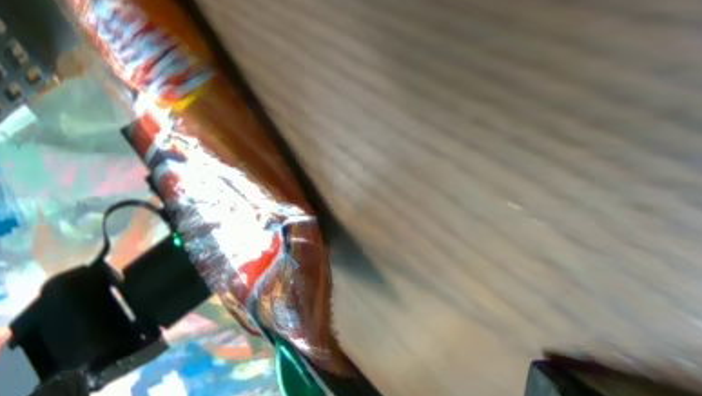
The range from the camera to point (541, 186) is 6.3 cm.
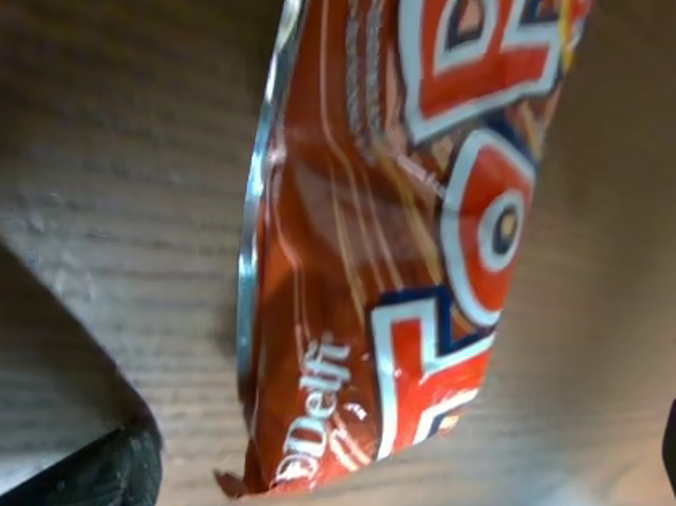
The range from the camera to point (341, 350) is 8.1 cm.
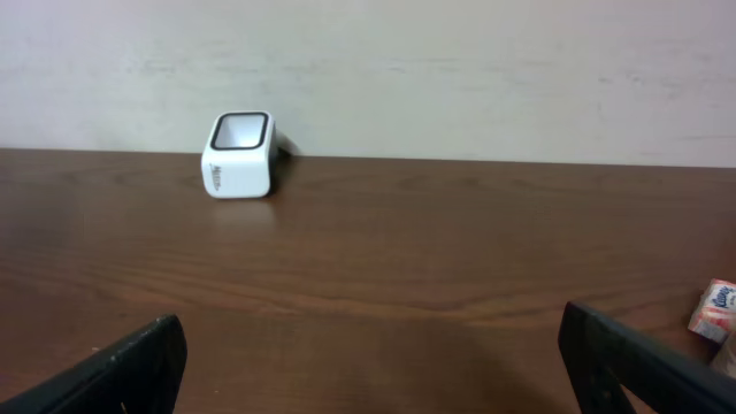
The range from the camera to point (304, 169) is 59.1 cm.
